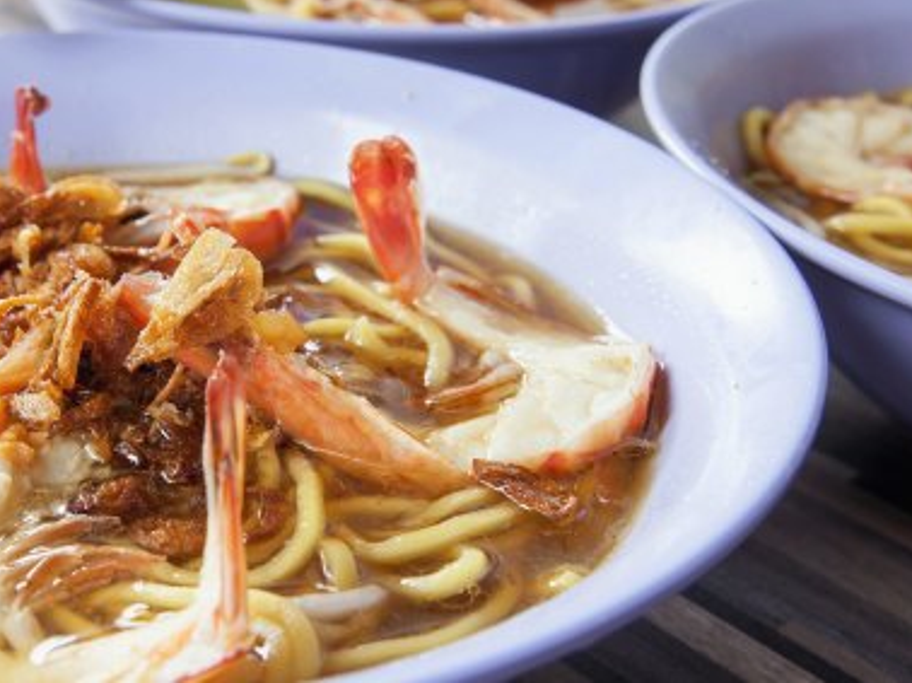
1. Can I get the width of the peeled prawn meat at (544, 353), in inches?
1.2 in
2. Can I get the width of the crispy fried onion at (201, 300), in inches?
0.6 in
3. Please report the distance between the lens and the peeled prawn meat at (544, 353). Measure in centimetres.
40.5 cm
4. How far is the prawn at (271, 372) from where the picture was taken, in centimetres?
36.9 cm
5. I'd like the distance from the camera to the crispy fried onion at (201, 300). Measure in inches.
13.9 in
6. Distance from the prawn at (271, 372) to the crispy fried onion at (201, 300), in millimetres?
24 mm
